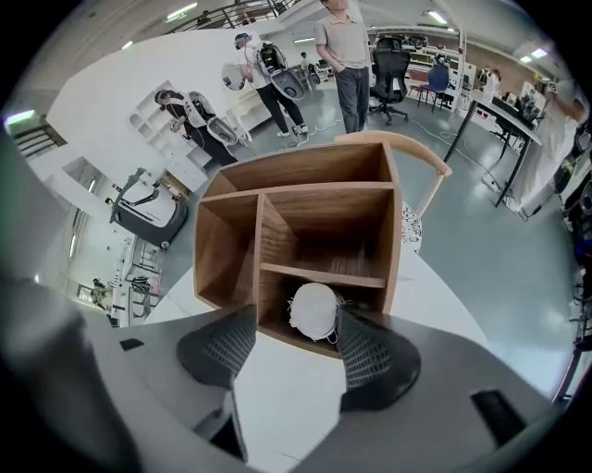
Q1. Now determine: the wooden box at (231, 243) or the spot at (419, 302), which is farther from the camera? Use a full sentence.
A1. Of the wooden box at (231, 243) and the spot at (419, 302), the one with the larger depth is the wooden box at (231, 243).

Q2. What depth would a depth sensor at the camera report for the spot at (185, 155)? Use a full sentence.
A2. The distance between the lens and the spot at (185, 155) is 1825 mm.

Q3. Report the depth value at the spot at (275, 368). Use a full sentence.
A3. In this image, the depth of the spot at (275, 368) is roughly 142 mm.

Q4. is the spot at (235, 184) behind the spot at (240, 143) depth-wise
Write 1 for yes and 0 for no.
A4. 0

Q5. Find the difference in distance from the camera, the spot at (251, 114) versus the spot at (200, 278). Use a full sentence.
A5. From the camera, the spot at (251, 114) is more distant than the spot at (200, 278) by 2046 mm.

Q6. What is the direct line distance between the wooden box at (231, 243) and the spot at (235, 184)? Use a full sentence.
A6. distance from the wooden box at (231, 243) to the spot at (235, 184) is roughly 83 mm

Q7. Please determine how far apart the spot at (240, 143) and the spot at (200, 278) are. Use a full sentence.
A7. The distance from the spot at (240, 143) to the spot at (200, 278) is 3235 mm.

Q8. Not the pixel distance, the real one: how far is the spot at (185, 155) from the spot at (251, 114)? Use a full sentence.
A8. The vector from the spot at (185, 155) to the spot at (251, 114) has a length of 1523 mm.

